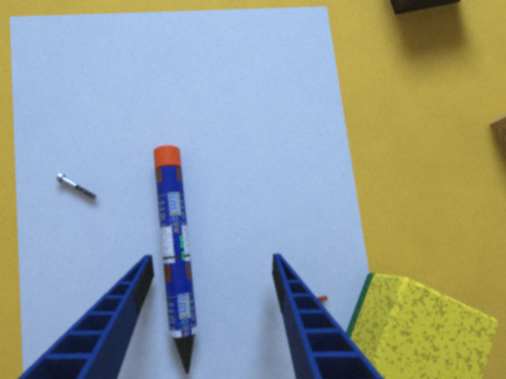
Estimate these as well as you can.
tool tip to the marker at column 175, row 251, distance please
approximately 2.3 cm
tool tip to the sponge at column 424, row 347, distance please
approximately 11.7 cm
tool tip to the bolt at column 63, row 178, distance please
approximately 10.2 cm
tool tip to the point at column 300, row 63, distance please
approximately 14.8 cm
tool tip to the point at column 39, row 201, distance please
approximately 11.0 cm
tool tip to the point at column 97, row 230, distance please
approximately 7.3 cm
